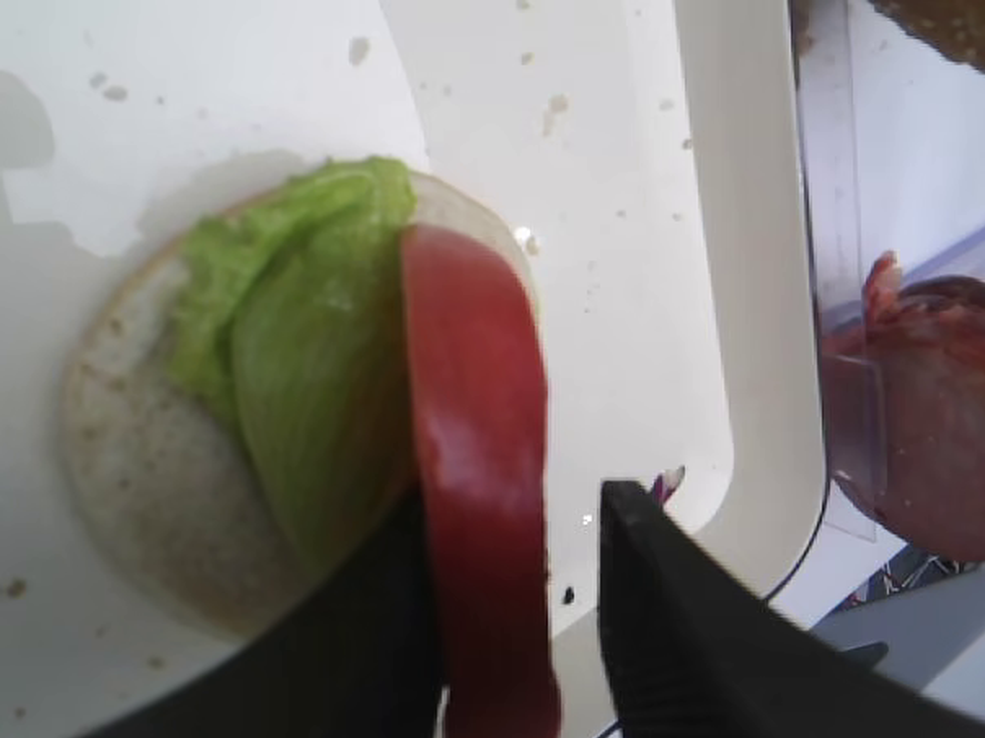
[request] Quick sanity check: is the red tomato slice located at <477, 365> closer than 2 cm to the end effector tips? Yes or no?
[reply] No.
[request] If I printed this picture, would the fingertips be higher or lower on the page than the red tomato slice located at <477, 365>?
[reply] Lower.
